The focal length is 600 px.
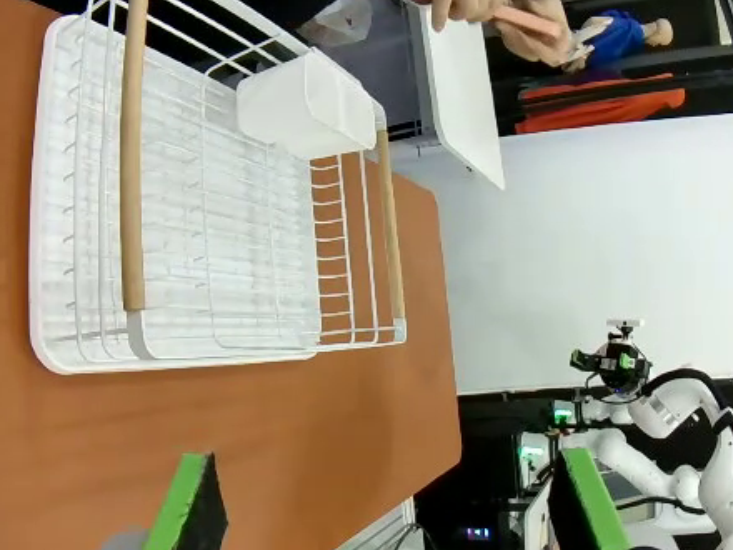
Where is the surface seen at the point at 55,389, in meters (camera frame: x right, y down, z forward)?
(-0.246, 0.088, 0.429)

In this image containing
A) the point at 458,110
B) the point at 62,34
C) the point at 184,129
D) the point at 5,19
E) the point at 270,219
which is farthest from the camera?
the point at 458,110

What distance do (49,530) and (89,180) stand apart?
0.295 metres

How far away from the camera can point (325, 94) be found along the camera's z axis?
24.11 inches

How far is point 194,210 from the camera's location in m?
0.608

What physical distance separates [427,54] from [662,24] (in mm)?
3000

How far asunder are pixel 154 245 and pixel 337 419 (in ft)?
1.251

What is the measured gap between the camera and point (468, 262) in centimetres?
199.7

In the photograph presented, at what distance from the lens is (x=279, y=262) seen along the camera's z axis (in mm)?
733

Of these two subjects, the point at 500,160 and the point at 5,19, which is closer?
the point at 5,19

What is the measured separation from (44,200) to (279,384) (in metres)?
0.356

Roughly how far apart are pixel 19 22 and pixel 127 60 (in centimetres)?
16.3

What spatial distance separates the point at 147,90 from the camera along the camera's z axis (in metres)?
0.561

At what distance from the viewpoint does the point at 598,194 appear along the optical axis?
1899 mm

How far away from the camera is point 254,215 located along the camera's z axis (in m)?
0.699

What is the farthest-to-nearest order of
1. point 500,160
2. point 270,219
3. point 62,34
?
point 500,160 → point 270,219 → point 62,34

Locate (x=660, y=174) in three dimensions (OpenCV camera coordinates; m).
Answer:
(0.978, -0.344, 1.837)

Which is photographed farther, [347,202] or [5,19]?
[347,202]

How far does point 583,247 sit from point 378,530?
122.1cm

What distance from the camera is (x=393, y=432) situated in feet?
3.164

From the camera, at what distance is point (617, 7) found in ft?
15.334

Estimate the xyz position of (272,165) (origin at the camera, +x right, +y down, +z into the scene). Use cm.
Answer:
(-11.8, -13.7, 74.2)

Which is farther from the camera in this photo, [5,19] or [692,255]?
[692,255]
